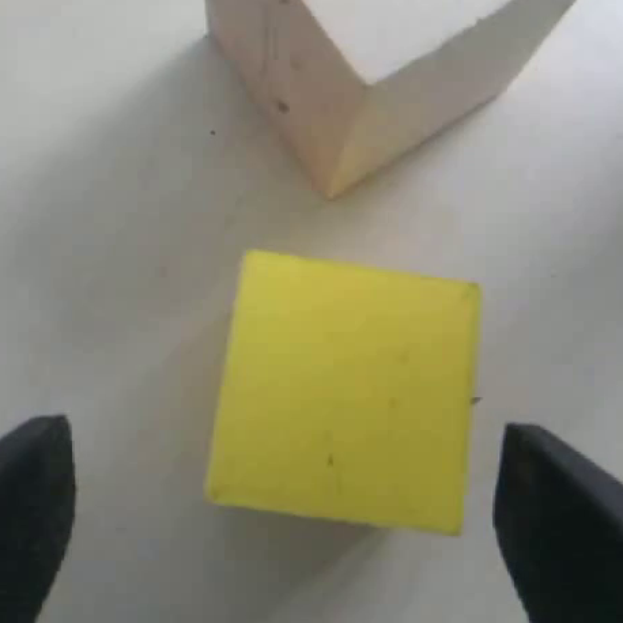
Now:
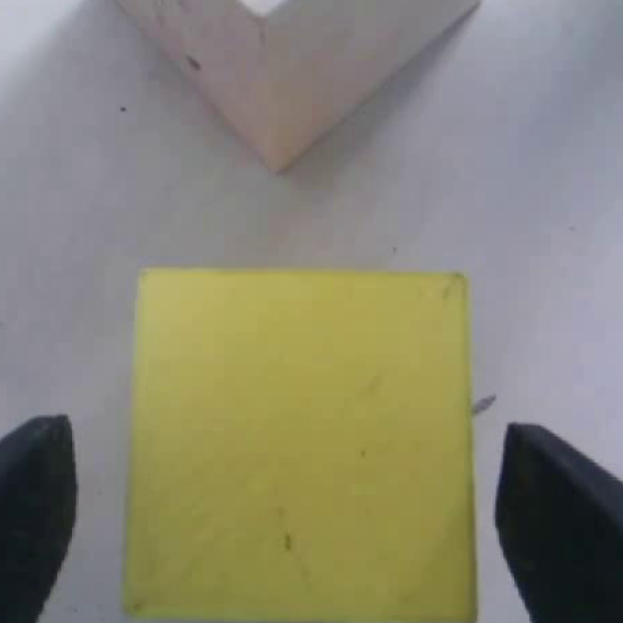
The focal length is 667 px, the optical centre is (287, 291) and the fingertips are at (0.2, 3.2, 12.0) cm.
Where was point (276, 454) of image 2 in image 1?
[329, 396]
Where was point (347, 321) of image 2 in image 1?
[391, 307]
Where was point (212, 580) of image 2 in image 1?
[273, 481]
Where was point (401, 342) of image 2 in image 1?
[428, 327]
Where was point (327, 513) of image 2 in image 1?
[361, 443]
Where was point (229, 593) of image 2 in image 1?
[284, 492]
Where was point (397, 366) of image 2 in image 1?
[423, 344]
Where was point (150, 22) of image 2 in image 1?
[253, 71]
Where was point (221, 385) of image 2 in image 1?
[295, 341]
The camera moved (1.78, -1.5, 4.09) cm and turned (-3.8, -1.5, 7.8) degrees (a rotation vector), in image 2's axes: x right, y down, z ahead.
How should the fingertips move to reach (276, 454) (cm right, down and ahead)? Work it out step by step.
Match in image 1: (329, 396)
Lens distortion: small
Without the rotation = (329, 396) rotated by (3.8, 1.5, -7.8) degrees = (357, 344)
Disparity in y = 344 - 454 = -110 px
Pixels from centre = 344 - 291 = 53 px
Depth = (focal length · move down - pixels from centre · move ahead) / disparity = (667 · (-1.5) - 53 · 4.09) / (-110) = (-1000.5 - 216.77) / (-110) = -1217.27 / (-110) = 11.1 cm
Right of the camera = (x - centre x) · depth / focal length = (276 - 287) · 11.1 / 667 = -0.2 cm
Down from the camera = (y - centre y) · depth / focal length = (454 - 291) · 11.1 / 667 = 2.7 cm
From the fingertips = (right, down, depth) - fingertips = (-0.2, 2.7, 11.1) - (0.2, 3.2, 12.0) = (-0.4, -0.5, -0.9) cm
Between the fingers? yes
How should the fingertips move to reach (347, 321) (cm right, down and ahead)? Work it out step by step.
Match in image 1: (391, 307)
Lens distortion: small
Without the rotation = (391, 307) rotated by (3.8, 1.5, -7.8) degrees = (407, 247)
Disparity in y = 247 - 321 = -74 px
Pixels from centre = 247 - 291 = -44 px
Depth = (focal length · move down - pixels from centre · move ahead) / disparity = (667 · (-1.5) - (-44) · 4.09) / (-74) = (-1000.5 - (-179.96)) / (-74) = -820.54 / (-74) = 11.1 cm
Right of the camera = (x - centre x) · depth / focal length = (347 - 287) · 11.1 / 667 = 1.0 cm
Down from the camera = (y - centre y) · depth / focal length = (321 - 291) · 11.1 / 667 = 0.5 cm
From the fingertips = (right, down, depth) - fingertips = (1.0, 0.5, 11.1) - (0.2, 3.2, 12.0) = (0.8, -2.7, -0.9) cm
Between the fingers? no
